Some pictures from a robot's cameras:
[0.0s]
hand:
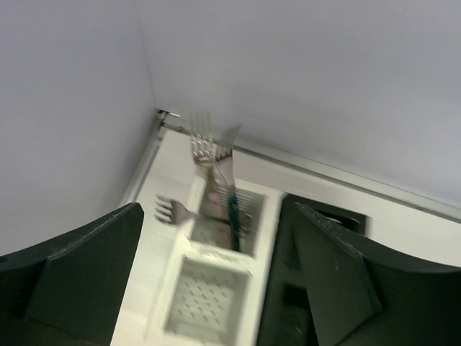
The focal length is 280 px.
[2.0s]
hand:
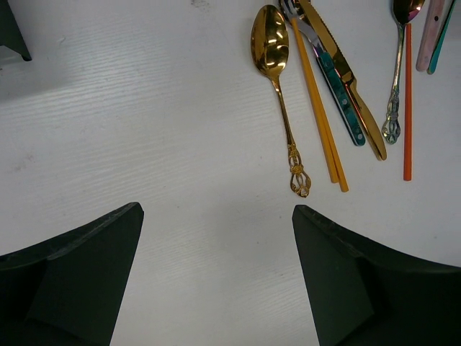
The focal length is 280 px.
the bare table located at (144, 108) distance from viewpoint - 28.1 cm
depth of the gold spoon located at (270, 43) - 27.1 cm
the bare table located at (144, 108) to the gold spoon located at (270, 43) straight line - 13.9 cm
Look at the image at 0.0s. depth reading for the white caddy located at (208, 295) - 40.0 cm
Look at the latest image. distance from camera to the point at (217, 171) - 30.6 cm
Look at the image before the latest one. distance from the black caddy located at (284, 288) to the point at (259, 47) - 27.6 cm
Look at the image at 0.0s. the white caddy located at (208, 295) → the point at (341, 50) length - 35.5 cm
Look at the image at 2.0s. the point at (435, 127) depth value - 35.6 cm
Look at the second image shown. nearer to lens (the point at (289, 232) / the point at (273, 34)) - the point at (273, 34)
